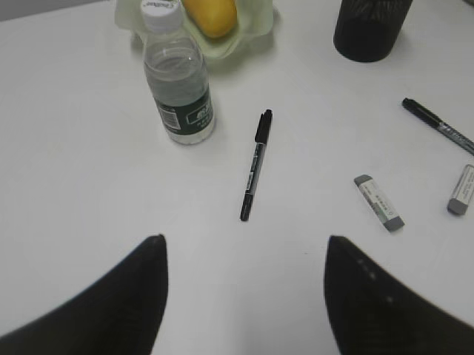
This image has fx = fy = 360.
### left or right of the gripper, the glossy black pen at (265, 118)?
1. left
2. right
2

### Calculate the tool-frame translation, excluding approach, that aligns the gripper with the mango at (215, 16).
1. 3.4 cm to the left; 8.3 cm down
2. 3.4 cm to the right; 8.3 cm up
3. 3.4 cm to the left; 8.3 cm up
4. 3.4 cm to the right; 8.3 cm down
3

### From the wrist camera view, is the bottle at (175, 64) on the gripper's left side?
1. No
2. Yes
2

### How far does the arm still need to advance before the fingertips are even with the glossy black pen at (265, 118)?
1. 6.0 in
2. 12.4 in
2

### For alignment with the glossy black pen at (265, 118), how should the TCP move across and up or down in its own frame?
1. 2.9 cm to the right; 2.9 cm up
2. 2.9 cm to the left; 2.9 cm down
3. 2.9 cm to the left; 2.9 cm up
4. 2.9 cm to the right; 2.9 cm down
4

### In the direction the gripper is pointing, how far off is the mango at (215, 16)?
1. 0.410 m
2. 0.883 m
1

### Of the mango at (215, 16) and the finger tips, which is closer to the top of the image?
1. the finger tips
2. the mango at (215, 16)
2

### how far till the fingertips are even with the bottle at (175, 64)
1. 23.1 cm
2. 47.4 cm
1

